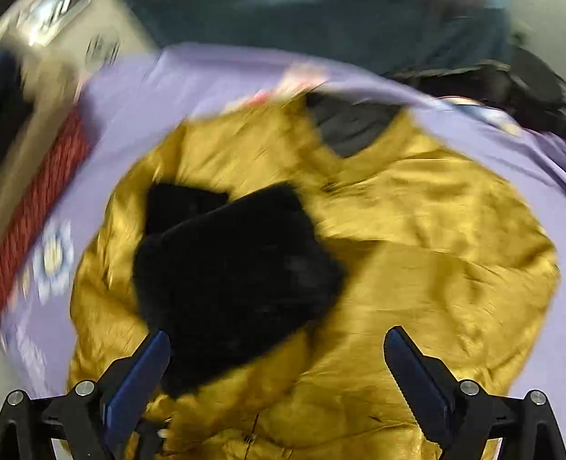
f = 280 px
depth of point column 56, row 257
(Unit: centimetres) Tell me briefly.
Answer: Point column 56, row 257 sits about 34.4 cm away.
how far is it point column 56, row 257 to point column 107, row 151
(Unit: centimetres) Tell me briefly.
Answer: Straight line: 19.3 cm.
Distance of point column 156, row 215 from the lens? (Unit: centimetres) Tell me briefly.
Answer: About 23.5 cm.
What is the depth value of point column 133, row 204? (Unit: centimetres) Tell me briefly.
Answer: I'd estimate 23.3 cm.
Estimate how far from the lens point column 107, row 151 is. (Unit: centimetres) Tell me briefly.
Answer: About 38.3 cm from the camera.
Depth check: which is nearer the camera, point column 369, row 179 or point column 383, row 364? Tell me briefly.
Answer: Should be point column 383, row 364.
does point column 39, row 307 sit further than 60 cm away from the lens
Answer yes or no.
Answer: No
